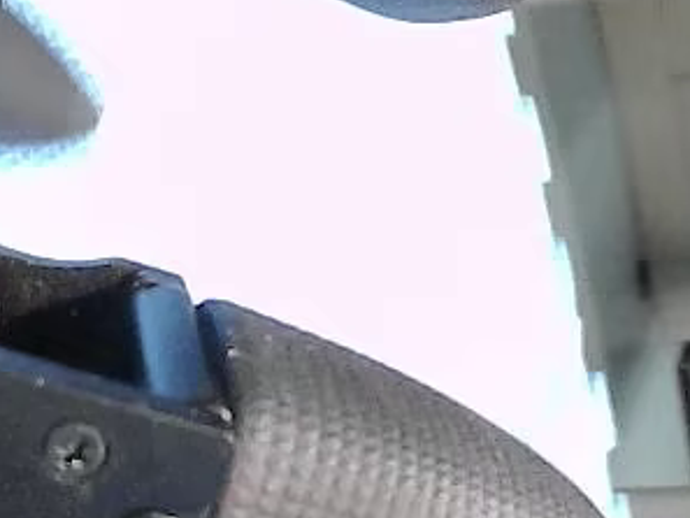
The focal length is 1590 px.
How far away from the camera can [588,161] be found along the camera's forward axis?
2395 millimetres

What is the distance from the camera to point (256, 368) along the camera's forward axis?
0.325ft

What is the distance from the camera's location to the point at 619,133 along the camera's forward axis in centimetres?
251.9

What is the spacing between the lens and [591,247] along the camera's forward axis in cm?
239.5

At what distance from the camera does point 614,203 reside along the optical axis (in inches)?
97.57

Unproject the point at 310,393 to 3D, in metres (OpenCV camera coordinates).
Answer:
(-0.002, 0.008, 0.099)

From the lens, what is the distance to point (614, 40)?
2.469 metres

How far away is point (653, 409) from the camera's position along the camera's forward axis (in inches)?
102.79

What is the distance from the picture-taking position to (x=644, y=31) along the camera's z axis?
2.437 metres

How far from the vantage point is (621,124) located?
8.270ft

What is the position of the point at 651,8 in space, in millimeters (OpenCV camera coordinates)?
(484, -392, 2415)
